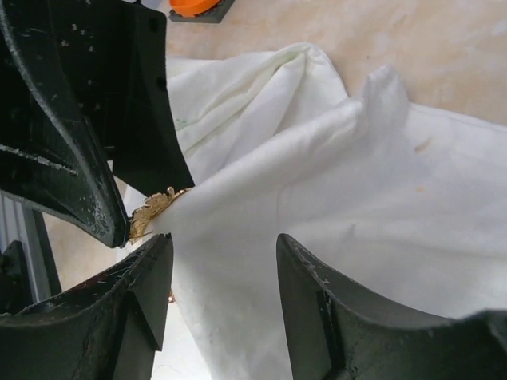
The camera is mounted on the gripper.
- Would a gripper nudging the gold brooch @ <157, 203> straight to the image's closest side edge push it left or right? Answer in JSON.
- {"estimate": "left"}
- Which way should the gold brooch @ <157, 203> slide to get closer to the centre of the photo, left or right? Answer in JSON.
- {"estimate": "right"}
